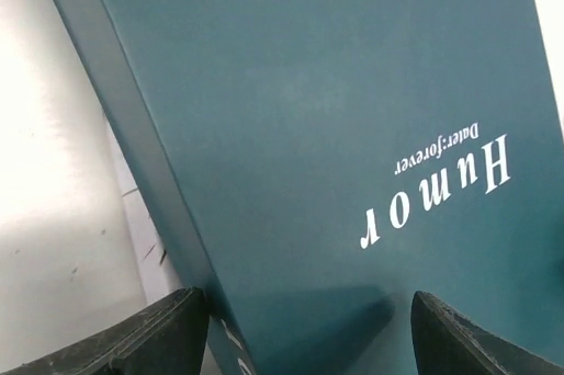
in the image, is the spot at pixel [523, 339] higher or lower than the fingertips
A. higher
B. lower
B
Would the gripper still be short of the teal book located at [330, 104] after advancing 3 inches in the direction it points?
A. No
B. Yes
A
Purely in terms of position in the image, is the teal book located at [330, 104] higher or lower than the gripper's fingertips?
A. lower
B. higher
B
